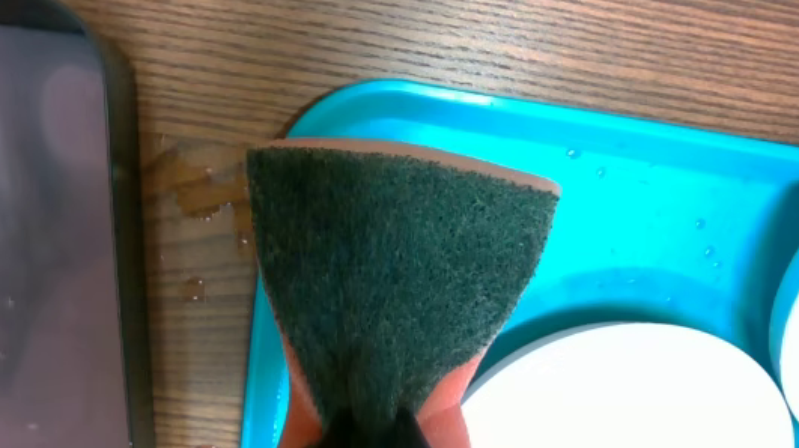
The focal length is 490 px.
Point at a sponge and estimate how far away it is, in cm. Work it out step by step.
Position in the image: (402, 227)
Opposite edges: (400, 145), (421, 425)
Span in pixels = √((421 − 400)² + (425 − 145)²) = 281 px
Physical span ≈ 5.3 cm
Depth = focal length × physical span ÷ span in pixels = 490 × 5.3 ÷ 281 = 9.2 cm
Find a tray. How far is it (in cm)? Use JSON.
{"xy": [692, 206], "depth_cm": 22.1}
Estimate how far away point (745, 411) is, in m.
0.250
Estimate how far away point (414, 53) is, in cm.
19.7
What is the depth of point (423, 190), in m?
0.090
